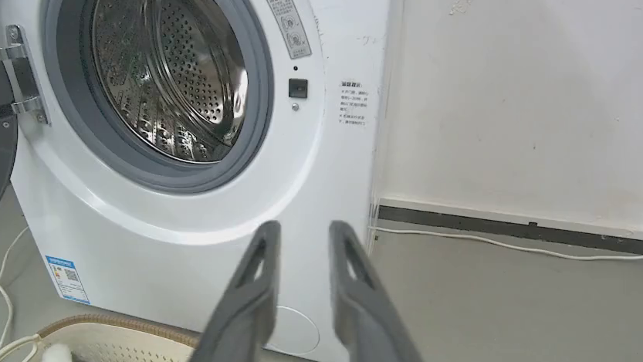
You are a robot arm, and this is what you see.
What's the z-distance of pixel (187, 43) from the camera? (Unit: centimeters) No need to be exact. 83 centimeters
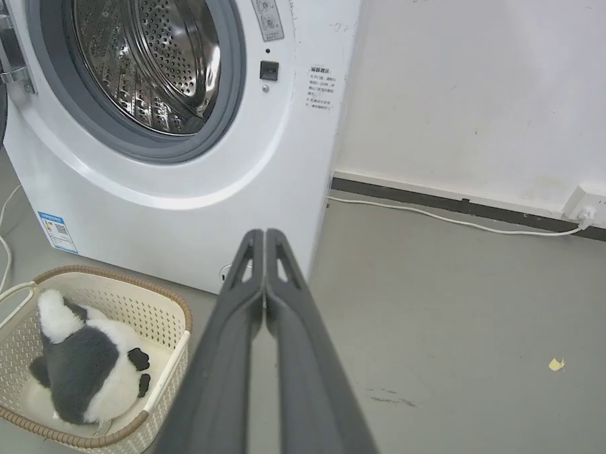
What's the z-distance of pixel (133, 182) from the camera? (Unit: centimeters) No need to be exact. 54 centimeters
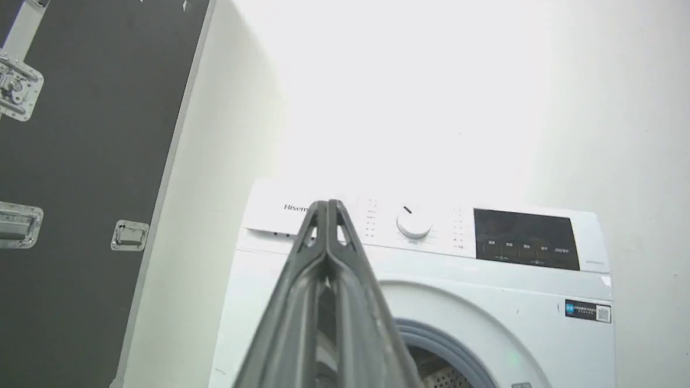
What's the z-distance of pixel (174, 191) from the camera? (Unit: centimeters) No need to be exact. 89 centimeters
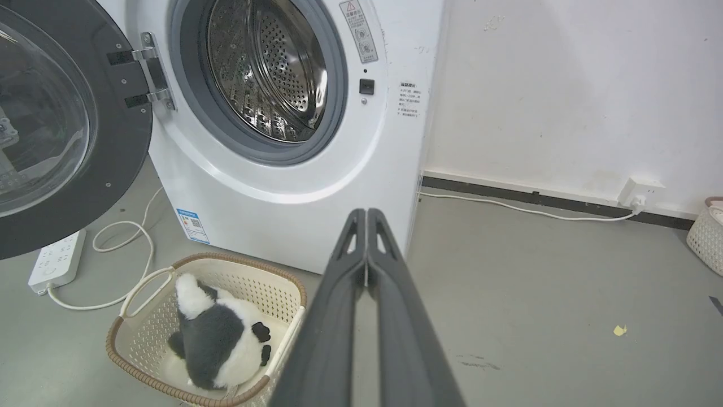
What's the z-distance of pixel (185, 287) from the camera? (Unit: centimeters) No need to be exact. 51 centimeters
